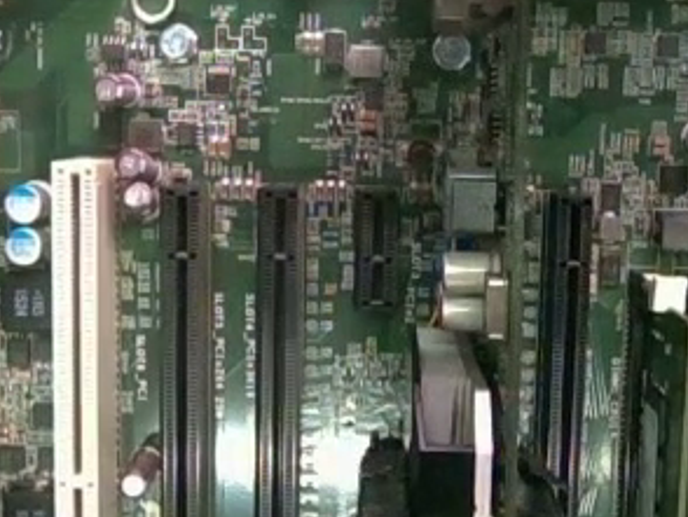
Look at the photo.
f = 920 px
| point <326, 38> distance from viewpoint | 19.5cm |
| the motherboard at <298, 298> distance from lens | 20.4cm |
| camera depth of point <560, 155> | 19.7cm |
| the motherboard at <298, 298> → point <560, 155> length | 6.5cm |
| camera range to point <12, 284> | 20.4cm |
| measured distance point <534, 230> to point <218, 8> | 8.3cm |
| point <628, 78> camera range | 19.4cm |
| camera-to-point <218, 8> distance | 19.6cm |
